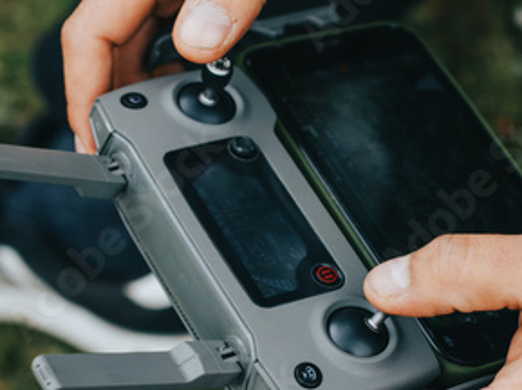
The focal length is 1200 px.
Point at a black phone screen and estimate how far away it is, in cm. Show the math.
Pixel: (398, 156)
Endpoints: (307, 40), (513, 325)
Size in pixels = sqrt((513 - 307)^2 + (325 - 40)^2) = 352 px
Actual size ≈ 15.0 cm
Distance from the camera = focal length * actual size / size in pixels = 1200 * 15.0 / 352 = 51.1 cm
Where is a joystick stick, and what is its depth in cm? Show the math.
Pixel: (210, 94)
Endpoints: (199, 120), (224, 58)
Size in pixels = sqrt((224 - 199)^2 + (120 - 58)^2) = 67 px
Actual size ≈ 2.7 cm
Distance from the camera = focal length * actual size / size in pixels = 1200 * 2.7 / 67 = 48.4 cm
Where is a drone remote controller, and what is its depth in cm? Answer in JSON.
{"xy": [280, 232], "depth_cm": 47.9}
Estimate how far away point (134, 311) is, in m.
0.654
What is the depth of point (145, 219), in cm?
47.5
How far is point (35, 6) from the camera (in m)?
0.849
